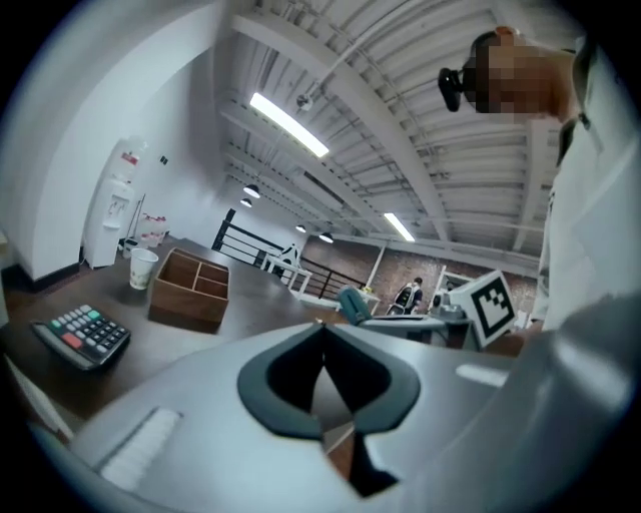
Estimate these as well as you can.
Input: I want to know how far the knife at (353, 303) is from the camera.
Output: It's 18.7 centimetres away.
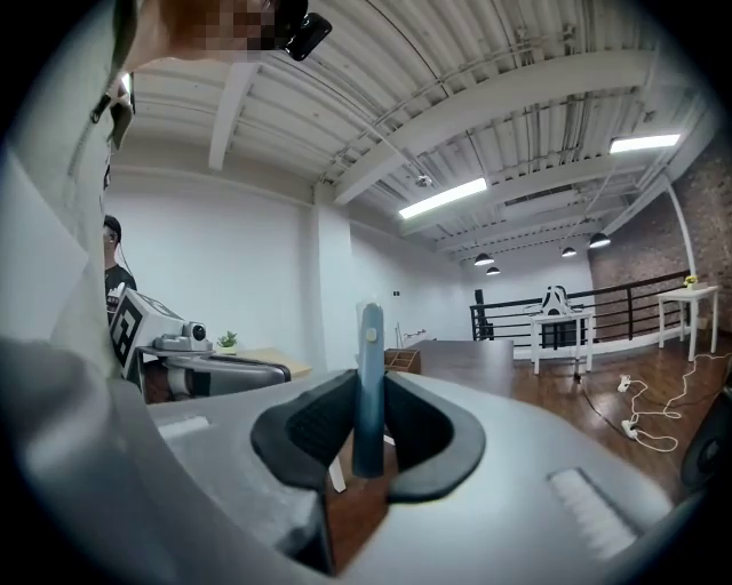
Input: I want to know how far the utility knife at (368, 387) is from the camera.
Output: It's 9.6 centimetres away.
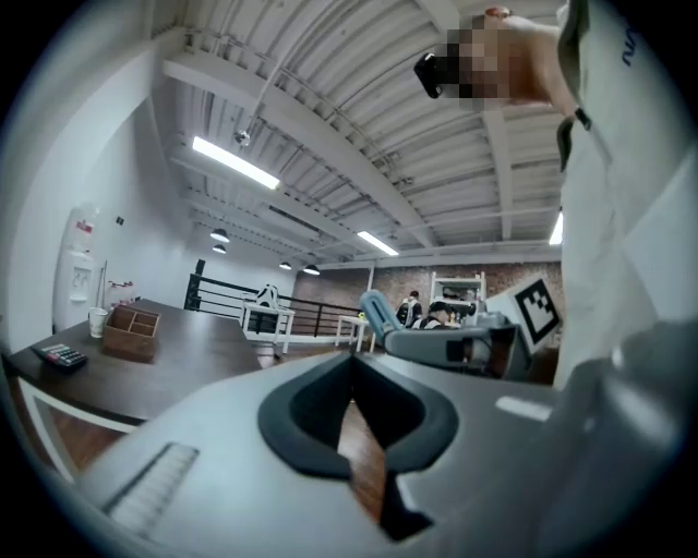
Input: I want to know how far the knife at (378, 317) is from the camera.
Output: It's 17.1 centimetres away.
